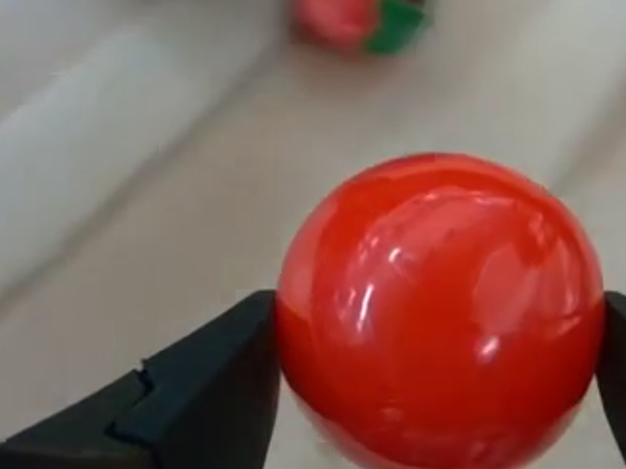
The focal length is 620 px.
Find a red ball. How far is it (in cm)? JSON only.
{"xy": [439, 299], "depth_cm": 8.4}
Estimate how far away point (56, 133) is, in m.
0.186
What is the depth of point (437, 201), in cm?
8.9
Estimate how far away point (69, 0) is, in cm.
19.1
